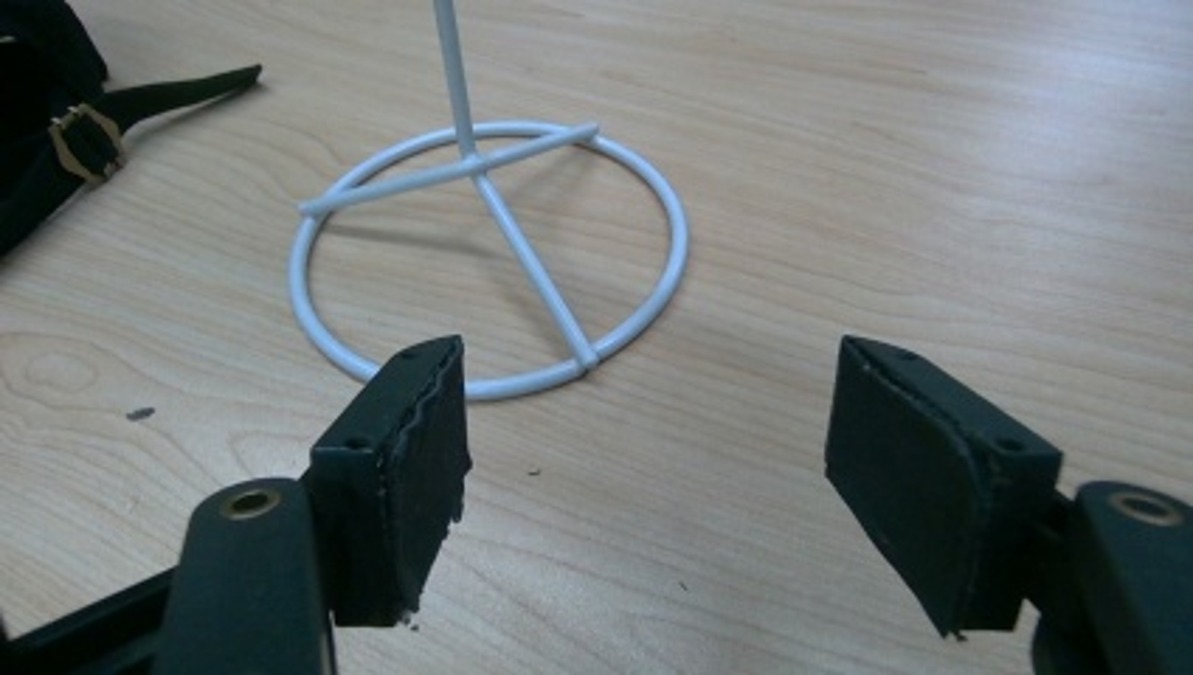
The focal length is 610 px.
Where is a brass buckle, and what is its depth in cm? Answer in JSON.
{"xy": [80, 111], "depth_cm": 23.2}
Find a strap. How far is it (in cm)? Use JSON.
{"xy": [80, 158], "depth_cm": 23.3}
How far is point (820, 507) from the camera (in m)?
0.15
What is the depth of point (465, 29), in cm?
32.1
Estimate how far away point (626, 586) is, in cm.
14.1
